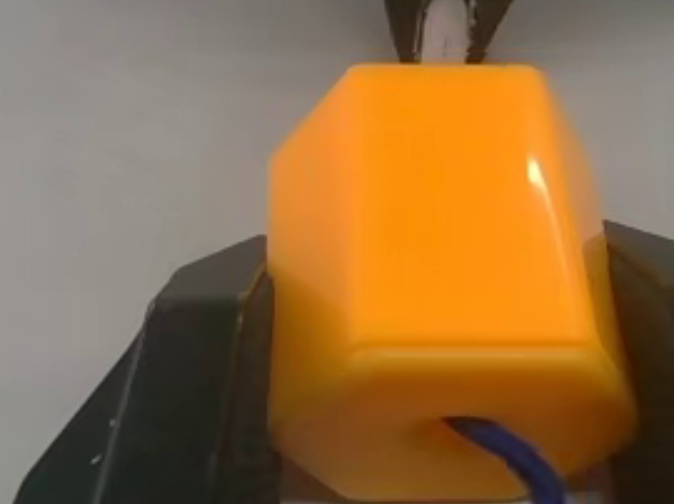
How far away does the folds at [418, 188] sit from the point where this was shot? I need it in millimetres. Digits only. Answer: Can't see any folds
camera to pixel [86, 205] distance pls
I need it in millimetres. Digits only. Answer: 117
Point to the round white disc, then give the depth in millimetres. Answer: Not in view
